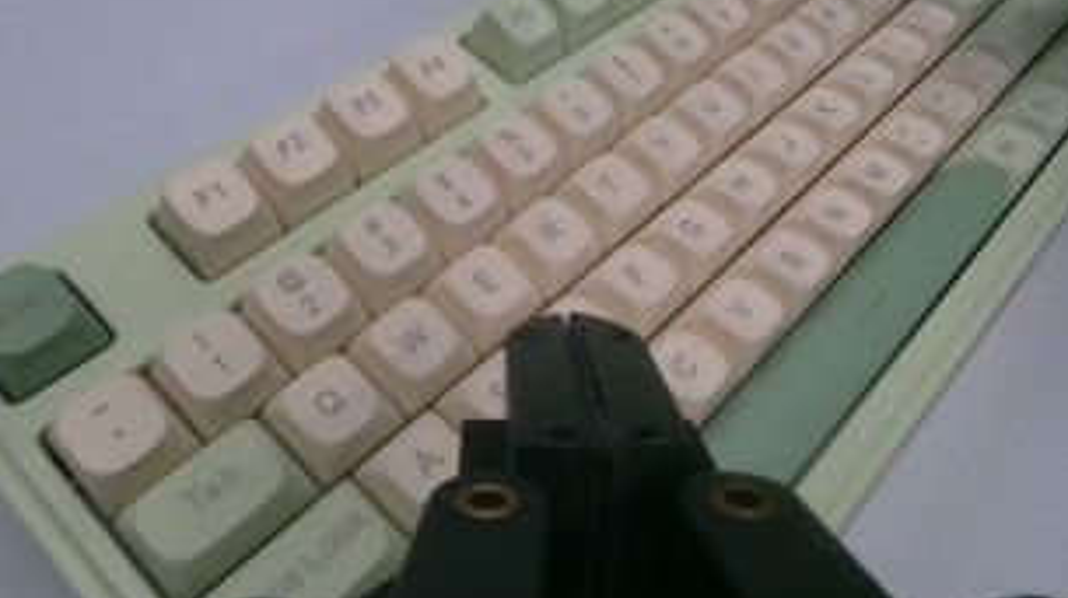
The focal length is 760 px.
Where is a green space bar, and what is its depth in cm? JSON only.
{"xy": [772, 424], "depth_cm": 13.7}
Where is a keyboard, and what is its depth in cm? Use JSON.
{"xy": [751, 138], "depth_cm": 17.6}
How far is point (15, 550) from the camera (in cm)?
14.1
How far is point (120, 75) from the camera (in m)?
0.210
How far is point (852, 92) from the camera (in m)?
0.187
